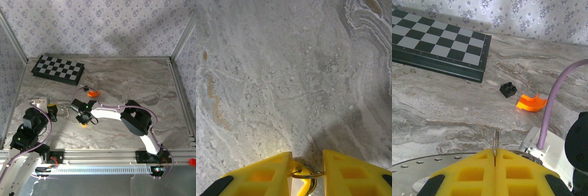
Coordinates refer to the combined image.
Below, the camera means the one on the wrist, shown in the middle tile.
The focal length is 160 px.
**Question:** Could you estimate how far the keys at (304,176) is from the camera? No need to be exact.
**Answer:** Approx. 0.09 m.

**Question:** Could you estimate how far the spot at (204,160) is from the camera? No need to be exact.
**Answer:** Approx. 0.10 m.

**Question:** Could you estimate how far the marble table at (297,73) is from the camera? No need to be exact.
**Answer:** Approx. 0.09 m.

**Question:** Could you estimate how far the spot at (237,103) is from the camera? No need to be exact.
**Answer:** Approx. 0.10 m.

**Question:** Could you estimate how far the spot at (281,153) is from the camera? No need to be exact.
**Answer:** Approx. 0.09 m.

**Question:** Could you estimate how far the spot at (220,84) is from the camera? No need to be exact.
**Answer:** Approx. 0.10 m.

